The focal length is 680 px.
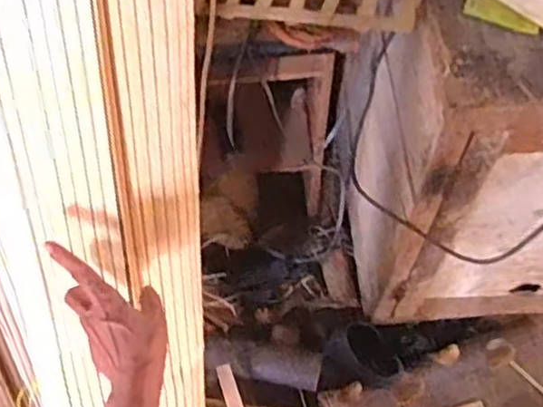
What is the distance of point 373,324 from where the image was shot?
55.83 inches

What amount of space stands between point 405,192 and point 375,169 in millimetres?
236

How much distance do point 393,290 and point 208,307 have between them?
396mm

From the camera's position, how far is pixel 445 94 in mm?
854

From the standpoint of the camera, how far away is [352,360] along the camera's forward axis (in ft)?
4.572

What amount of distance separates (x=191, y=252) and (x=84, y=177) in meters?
0.174

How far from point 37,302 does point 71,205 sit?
0.146 m

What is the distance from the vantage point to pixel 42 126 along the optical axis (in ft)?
2.073

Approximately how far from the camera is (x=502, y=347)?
1443mm

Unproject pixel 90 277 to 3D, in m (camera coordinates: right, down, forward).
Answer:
(-0.169, 0.071, 0.630)

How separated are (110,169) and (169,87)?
0.317ft

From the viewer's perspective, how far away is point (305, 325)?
1.487 meters

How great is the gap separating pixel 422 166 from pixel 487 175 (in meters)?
0.090

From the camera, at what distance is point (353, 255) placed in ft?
5.086

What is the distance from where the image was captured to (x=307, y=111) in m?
1.431

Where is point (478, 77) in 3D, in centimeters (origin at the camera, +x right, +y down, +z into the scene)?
(25.5, -15.2, 85.2)

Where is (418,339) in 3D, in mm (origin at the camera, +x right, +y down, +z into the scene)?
(312, 291, 1411)

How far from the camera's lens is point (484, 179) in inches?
38.31
